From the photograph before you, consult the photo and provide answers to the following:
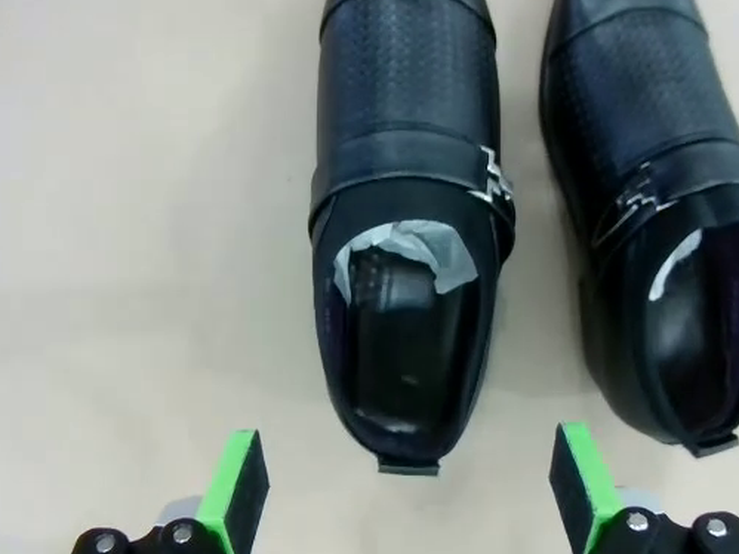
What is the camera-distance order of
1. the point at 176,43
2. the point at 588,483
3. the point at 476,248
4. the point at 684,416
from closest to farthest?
the point at 588,483 → the point at 476,248 → the point at 684,416 → the point at 176,43

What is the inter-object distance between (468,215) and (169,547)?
0.144 m

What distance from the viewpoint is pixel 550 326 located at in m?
0.287

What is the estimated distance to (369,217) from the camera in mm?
184

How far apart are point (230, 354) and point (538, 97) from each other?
0.219 m

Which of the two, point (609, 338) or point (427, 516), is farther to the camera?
point (427, 516)

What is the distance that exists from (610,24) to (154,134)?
0.790ft

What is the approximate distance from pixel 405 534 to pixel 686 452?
0.196m

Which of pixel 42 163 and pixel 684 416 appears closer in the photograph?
pixel 684 416

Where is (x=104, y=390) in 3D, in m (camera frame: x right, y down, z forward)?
(-0.167, 0.070, 0.304)

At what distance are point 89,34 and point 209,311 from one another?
0.177 meters

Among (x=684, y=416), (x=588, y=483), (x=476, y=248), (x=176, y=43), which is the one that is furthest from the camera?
(x=176, y=43)

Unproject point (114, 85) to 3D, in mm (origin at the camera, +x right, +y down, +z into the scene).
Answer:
(-144, -107, 266)

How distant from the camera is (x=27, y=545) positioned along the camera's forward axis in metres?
0.339

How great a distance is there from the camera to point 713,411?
0.217 metres

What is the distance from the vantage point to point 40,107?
269 mm

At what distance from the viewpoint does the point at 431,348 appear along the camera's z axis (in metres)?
0.200

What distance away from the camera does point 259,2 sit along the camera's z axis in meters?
0.255

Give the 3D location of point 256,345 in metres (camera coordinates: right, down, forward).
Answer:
(-0.063, 0.038, 0.294)

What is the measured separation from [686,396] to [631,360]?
0.167 ft

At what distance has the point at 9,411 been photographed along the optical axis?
0.312 metres

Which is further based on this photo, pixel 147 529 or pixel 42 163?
pixel 147 529

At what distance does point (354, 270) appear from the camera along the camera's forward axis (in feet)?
0.632
